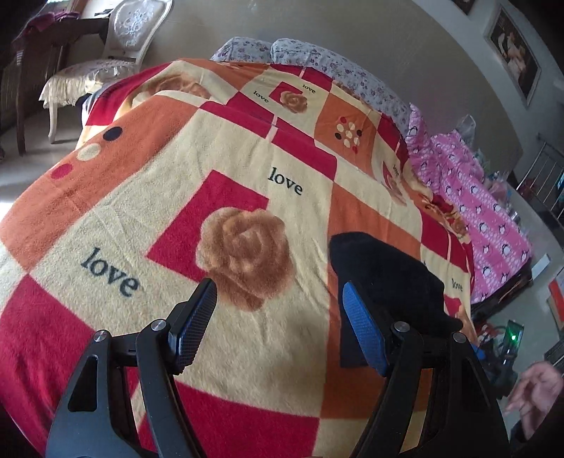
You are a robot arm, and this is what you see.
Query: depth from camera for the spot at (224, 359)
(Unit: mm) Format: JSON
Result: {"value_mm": 135}
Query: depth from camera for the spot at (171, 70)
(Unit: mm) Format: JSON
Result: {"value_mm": 431}
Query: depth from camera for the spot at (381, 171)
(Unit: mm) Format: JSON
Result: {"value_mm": 764}
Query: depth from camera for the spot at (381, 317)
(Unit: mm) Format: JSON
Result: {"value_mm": 79}
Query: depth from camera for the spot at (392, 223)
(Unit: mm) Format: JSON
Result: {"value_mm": 378}
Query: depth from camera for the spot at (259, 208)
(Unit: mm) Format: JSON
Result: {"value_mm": 267}
